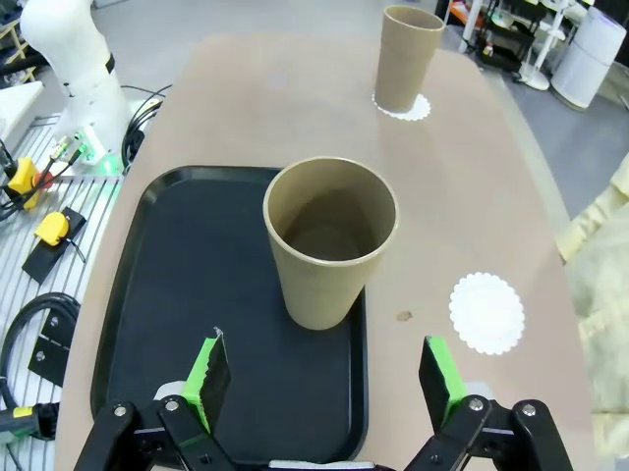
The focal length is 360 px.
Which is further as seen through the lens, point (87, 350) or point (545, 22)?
point (545, 22)

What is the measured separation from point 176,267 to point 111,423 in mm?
301

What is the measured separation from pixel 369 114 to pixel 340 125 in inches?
2.18

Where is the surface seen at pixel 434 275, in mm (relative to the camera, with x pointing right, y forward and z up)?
(132, 382, -30)

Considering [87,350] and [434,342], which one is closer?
[434,342]

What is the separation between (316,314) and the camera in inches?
11.58

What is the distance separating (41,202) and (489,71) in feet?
9.310

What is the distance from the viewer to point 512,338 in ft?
1.137

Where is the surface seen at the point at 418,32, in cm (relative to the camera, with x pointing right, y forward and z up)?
(13.1, 38.8, 27.7)

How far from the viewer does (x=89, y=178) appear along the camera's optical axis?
0.607 meters

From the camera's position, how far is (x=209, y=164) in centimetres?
44.7

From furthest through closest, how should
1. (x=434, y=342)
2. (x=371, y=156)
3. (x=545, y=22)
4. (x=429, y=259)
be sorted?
(x=545, y=22), (x=371, y=156), (x=429, y=259), (x=434, y=342)

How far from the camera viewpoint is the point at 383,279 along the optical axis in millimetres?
376

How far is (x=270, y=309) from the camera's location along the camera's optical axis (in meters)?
0.351

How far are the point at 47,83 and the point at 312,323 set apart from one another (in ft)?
9.751

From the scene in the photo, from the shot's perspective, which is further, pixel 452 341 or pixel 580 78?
pixel 580 78

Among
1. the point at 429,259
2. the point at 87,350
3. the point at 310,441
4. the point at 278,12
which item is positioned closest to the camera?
the point at 310,441

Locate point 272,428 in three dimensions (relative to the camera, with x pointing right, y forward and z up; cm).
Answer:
(-3.9, 29.2, -16.2)

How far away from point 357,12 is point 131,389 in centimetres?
322.8

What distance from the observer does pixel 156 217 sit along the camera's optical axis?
399mm

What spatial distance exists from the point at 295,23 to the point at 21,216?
2561 mm

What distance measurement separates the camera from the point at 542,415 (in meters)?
0.078

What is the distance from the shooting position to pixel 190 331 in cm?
33.3
